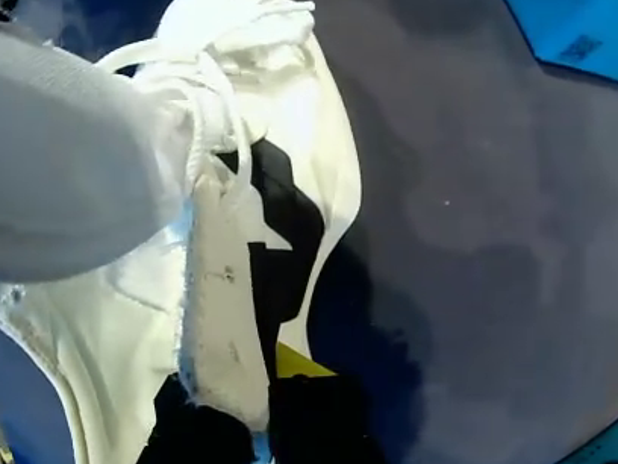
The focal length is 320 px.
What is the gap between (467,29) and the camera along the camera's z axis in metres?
0.221

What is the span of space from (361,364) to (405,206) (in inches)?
4.37

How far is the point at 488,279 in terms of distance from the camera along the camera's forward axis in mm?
207

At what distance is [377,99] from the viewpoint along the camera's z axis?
0.216 meters

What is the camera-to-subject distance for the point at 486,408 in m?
0.200

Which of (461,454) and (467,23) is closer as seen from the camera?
(461,454)

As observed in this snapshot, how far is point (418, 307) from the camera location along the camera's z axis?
20.7cm

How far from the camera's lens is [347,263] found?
209 mm

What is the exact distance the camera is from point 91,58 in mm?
222

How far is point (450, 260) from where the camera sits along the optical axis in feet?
0.685

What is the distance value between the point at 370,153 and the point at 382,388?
164 millimetres

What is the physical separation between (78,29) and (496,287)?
1.526 feet

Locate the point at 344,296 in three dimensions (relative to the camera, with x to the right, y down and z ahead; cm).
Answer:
(2.4, 4.2, 20.8)

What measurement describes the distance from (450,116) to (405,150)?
51 mm

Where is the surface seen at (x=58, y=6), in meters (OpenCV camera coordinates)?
(-0.302, -0.289, 0.229)

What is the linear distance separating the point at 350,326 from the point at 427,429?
0.364 ft

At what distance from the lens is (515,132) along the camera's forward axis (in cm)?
21.5

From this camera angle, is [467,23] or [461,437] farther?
[467,23]

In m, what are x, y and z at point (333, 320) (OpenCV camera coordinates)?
(0.018, 0.059, 0.207)

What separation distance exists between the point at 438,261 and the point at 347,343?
0.083m
